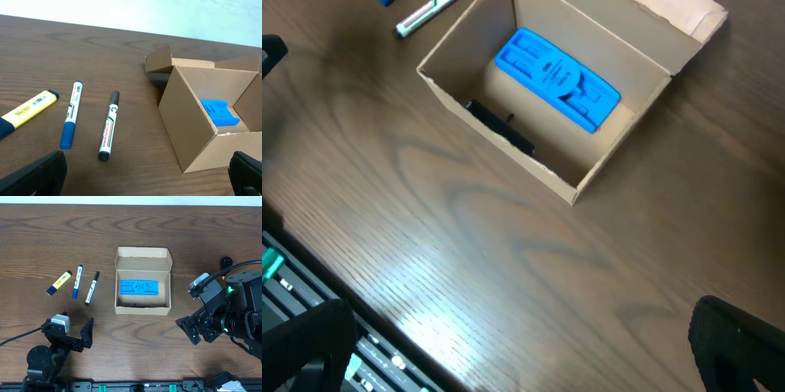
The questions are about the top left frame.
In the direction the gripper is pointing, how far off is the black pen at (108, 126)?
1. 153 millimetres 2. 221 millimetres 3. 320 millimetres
1

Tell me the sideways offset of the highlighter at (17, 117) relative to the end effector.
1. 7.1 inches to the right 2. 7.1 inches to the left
2

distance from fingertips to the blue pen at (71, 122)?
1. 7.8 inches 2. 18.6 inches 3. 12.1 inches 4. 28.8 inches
1

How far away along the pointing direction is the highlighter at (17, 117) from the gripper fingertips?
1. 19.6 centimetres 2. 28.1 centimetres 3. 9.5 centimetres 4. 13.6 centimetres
4

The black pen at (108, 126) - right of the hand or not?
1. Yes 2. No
2

